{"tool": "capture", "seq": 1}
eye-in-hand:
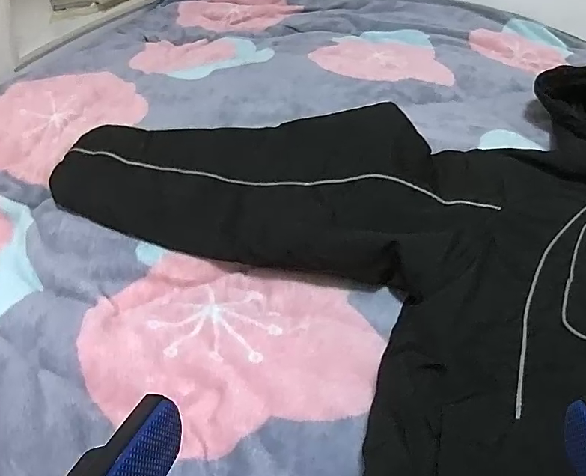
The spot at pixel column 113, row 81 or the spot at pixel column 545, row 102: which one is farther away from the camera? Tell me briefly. The spot at pixel column 113, row 81.
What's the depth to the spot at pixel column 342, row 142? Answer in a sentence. I'd estimate 44 centimeters.
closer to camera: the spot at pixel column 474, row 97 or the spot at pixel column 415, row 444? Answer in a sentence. The spot at pixel column 415, row 444 is closest.
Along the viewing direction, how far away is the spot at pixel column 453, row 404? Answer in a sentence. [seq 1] I'd estimate 25 centimeters.
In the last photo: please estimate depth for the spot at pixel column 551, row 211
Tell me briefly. Close to 41 centimeters.
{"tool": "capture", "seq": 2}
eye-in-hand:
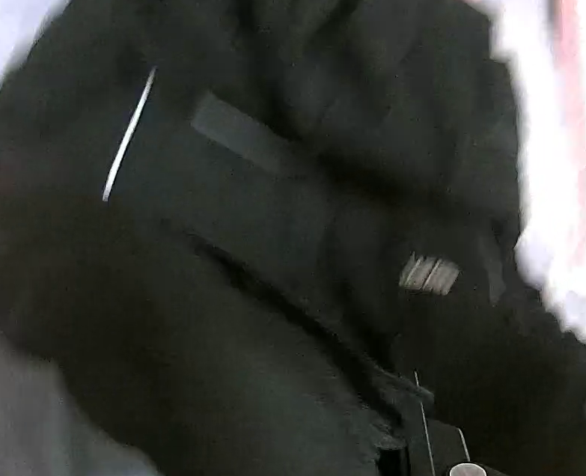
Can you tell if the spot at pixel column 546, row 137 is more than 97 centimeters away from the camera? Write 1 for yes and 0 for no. 0
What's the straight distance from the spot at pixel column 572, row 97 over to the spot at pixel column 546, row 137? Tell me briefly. approx 12 centimeters
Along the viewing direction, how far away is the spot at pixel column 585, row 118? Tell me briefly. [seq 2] Looks like 62 centimeters.
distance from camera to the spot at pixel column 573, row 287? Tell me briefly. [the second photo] Around 58 centimeters.
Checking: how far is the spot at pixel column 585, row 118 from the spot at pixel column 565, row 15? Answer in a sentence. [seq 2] It comes to 22 centimeters.
